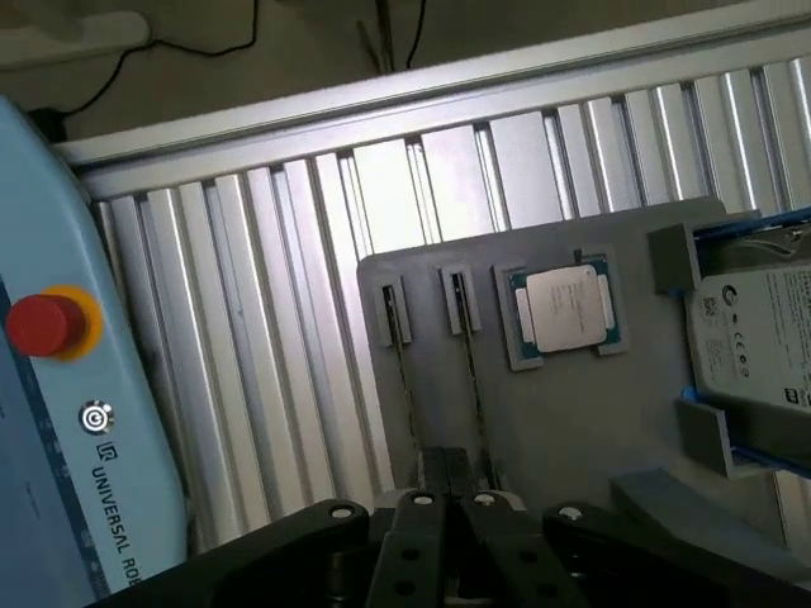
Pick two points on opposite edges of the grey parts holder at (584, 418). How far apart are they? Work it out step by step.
Real span ≈ 17.2 cm
Opposite edges: (383, 419), (688, 366)
Span in the image = sqrt((688 - 383)^2 + (419 - 366)^2) = 310 px
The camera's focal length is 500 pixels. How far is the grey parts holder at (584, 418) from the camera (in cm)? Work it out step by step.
Depth = focal length * real span / span in the image = 500 * 17.2 / 310 = 27.7 cm
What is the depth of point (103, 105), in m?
1.14
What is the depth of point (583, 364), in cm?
27.5
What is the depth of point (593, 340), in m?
0.26
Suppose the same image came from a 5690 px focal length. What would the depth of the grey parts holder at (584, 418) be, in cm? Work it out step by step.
Depth = focal length * real span / span in the image = 5690 * 17.2 / 310 = 315.7 cm
